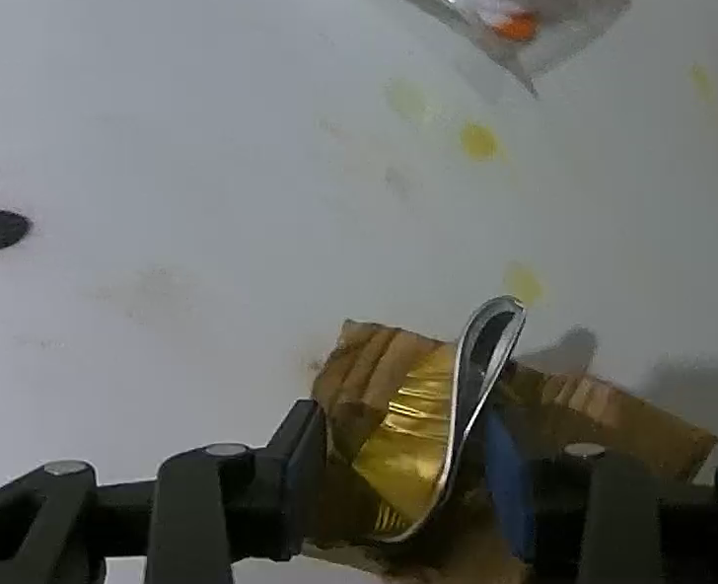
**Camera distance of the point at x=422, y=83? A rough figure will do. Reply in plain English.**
It's roughly 24 centimetres from the lens.

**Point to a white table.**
x=112, y=41

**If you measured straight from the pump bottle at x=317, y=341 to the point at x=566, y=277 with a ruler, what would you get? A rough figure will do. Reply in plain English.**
I can't spot any pump bottle.

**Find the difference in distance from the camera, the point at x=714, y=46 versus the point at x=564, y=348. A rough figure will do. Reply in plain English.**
8 centimetres more distance.

